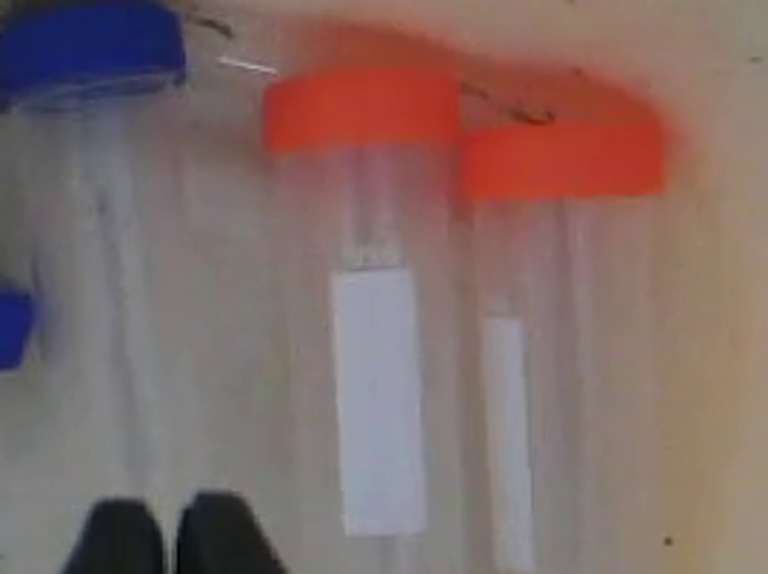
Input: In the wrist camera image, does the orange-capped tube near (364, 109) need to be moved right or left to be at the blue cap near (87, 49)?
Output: left
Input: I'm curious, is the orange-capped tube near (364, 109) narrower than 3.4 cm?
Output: yep
